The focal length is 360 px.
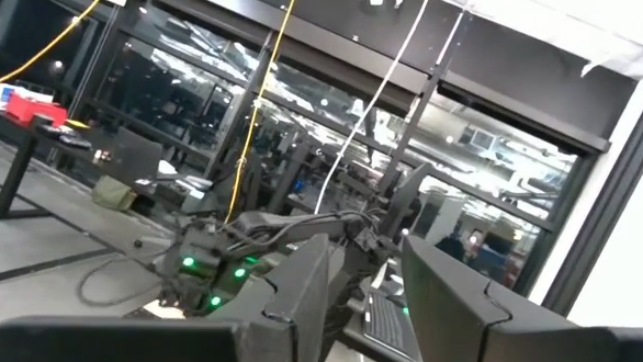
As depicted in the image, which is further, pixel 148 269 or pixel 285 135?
pixel 285 135

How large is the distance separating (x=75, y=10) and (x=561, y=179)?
17.099ft

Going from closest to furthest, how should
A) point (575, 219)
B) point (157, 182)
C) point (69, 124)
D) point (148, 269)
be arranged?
point (157, 182) → point (69, 124) → point (148, 269) → point (575, 219)

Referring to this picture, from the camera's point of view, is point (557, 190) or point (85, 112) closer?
point (557, 190)

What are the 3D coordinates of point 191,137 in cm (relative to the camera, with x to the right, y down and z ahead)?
(-131.6, -43.8, 364.1)

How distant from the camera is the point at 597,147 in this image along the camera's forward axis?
3.030 m

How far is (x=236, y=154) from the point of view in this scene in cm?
357.3

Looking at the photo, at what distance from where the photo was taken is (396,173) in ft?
11.425

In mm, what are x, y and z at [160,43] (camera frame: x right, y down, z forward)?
(-1645, -1410, 3688)

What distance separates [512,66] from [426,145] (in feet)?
3.405

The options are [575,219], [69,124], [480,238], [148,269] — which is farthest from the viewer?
[480,238]

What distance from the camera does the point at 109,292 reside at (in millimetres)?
2257

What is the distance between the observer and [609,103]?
3.061 m

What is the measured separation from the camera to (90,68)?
3669 mm

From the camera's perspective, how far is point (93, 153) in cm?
210.6

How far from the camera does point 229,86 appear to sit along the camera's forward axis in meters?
3.613

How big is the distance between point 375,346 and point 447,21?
3109mm

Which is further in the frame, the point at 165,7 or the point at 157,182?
the point at 165,7

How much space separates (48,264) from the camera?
224.5 centimetres

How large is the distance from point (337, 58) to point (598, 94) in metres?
2.366

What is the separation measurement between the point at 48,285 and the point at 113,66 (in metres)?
2.503

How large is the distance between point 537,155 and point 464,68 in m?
1.105

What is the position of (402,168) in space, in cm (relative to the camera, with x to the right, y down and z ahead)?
(79.8, -12.3, 349.1)
